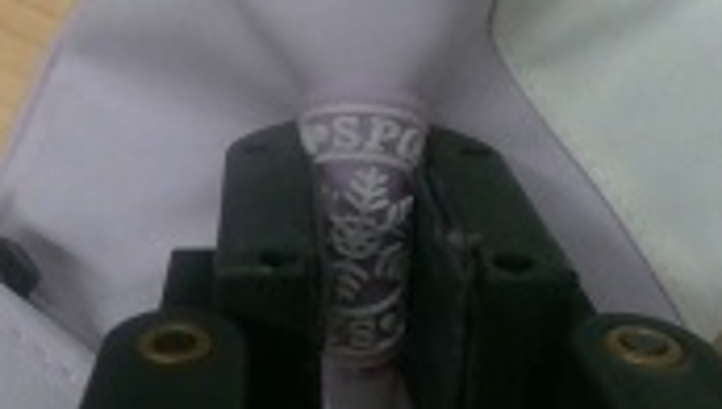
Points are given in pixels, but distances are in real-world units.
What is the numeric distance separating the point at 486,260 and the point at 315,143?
1.08 inches

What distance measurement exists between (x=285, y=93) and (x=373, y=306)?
26 mm

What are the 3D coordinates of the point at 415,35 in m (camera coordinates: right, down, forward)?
(0.006, -0.019, 0.103)

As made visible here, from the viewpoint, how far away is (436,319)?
0.086m

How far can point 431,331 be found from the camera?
0.285ft

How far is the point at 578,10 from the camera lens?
0.124m

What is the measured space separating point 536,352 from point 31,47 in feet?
0.583

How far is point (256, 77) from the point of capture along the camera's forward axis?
102 mm

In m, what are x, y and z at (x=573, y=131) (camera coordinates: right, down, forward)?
(0.028, -0.010, 0.126)

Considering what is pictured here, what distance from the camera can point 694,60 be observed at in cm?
12.9

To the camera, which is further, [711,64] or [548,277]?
[711,64]

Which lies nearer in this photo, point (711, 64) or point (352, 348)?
point (352, 348)

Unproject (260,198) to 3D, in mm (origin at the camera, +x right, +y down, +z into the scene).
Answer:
(-10, -1, 87)

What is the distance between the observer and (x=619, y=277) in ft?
0.423

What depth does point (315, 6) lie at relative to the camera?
0.099 meters

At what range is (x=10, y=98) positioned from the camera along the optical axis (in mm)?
215

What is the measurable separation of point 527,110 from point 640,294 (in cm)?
3.0

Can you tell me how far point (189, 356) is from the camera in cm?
6.9

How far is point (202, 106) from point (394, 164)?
23 mm

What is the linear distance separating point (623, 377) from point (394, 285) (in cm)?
3.1

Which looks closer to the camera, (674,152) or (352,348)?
(352,348)
